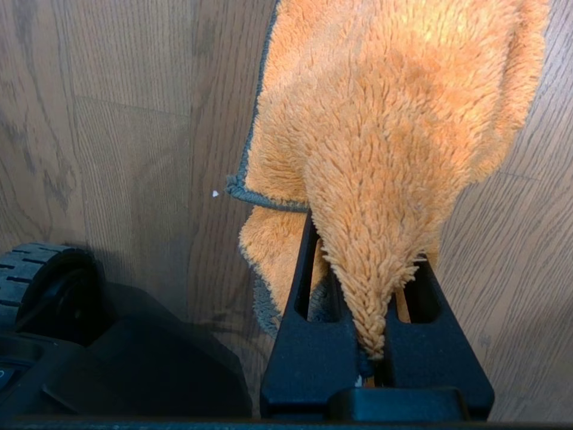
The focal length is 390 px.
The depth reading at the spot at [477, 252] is 40.8 cm.
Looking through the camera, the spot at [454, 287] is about 43.1 cm away.
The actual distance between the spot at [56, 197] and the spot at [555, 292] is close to 60.2 cm.
